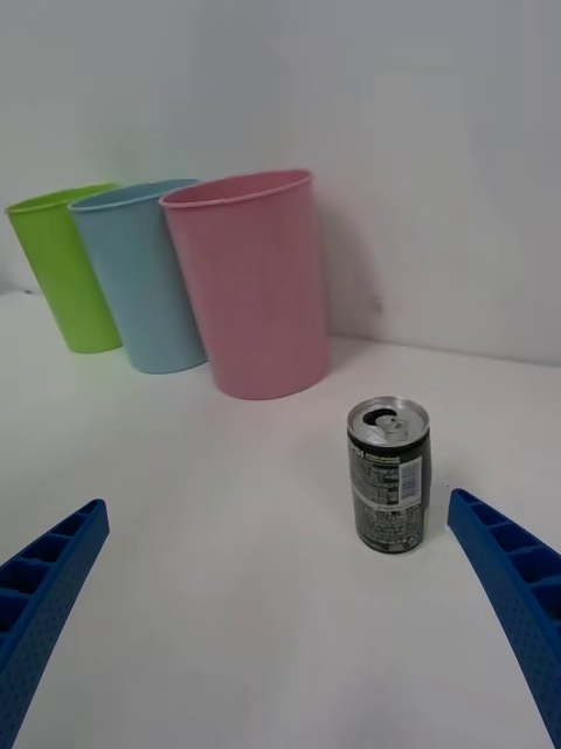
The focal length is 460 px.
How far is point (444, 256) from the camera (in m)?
0.502
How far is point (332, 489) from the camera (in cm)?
38.9
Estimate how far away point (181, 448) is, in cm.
46.9
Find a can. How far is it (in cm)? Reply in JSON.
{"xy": [390, 474], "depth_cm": 28.6}
